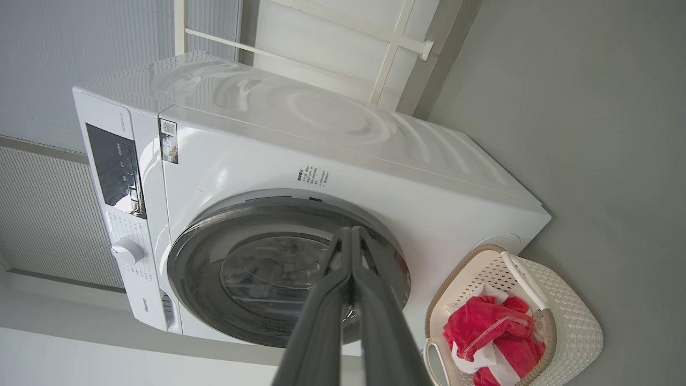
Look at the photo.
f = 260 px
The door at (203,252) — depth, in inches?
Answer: 18.7 in.
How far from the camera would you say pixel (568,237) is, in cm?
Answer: 48.1 cm.
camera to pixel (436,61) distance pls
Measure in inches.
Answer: 41.6 in.
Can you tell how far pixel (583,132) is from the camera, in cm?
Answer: 48.4 cm.
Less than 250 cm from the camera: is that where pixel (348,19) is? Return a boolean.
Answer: True
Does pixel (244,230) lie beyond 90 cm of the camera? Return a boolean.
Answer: False
